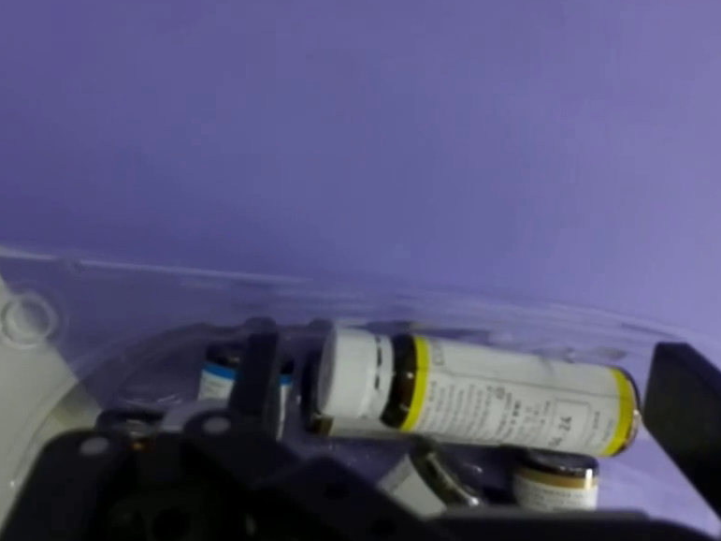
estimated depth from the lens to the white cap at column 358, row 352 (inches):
6.4
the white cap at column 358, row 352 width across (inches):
0.7
